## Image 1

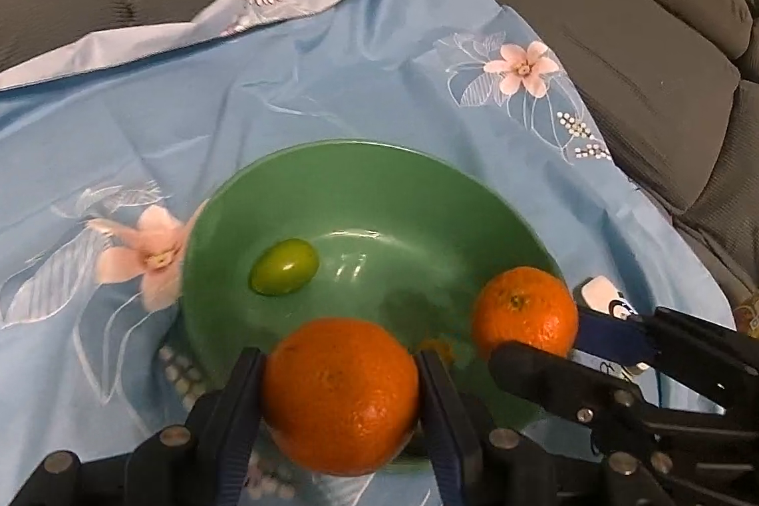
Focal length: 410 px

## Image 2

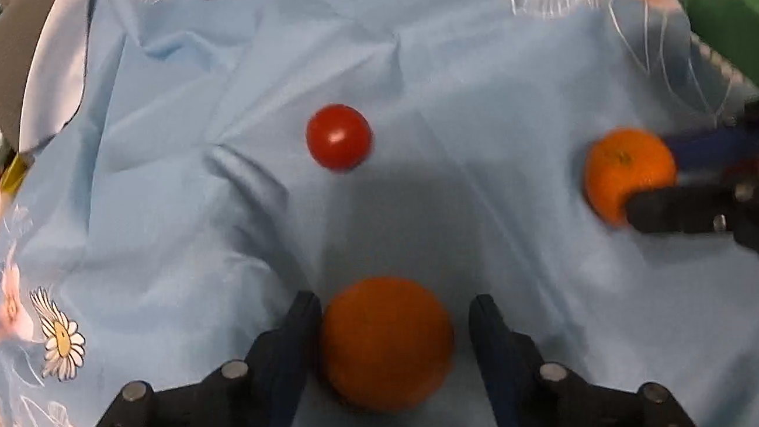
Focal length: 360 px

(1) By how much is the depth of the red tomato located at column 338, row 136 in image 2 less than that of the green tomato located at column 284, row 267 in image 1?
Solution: 3.8 inches
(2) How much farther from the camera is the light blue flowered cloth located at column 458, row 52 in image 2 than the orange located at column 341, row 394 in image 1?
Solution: 3.7 inches
